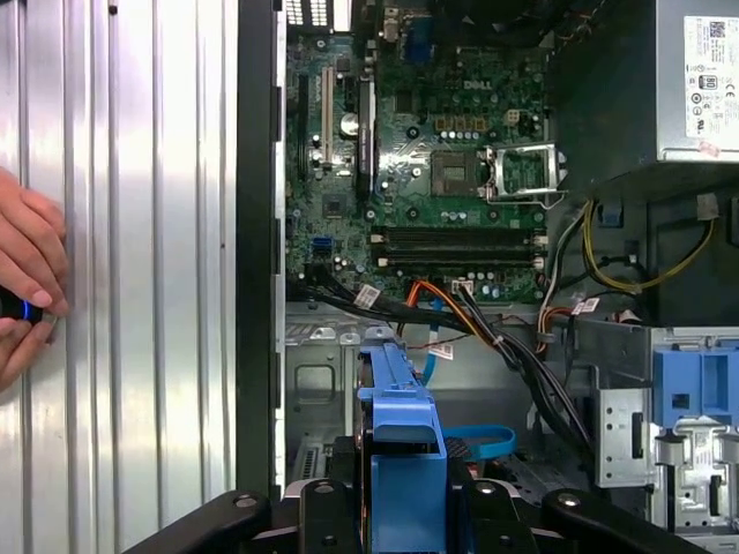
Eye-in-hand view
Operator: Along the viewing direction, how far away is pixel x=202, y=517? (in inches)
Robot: 3.9
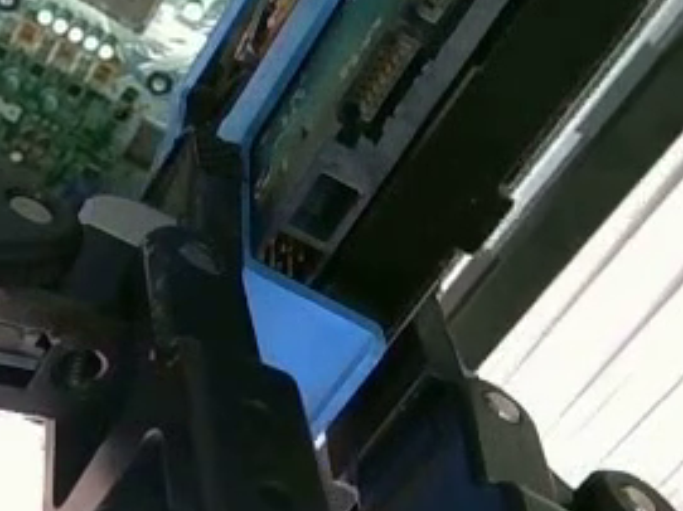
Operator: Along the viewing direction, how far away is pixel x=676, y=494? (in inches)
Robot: 23.4
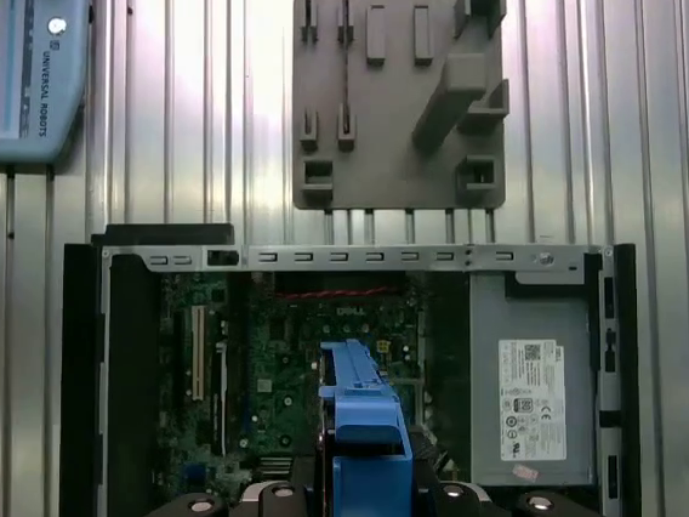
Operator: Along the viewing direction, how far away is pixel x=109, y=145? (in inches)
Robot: 18.9
